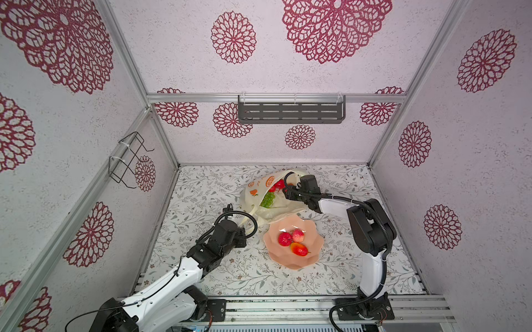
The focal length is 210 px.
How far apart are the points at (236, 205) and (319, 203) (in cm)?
46.8
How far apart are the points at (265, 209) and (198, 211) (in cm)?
33.8
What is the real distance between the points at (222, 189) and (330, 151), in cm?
66.5
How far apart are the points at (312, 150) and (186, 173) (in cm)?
74.5
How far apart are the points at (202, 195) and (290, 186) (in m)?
0.486
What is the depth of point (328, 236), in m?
0.953
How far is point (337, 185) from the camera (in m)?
1.143
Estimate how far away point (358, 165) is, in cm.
124.3
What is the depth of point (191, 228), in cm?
97.6
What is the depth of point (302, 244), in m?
0.888
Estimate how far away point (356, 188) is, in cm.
113.0
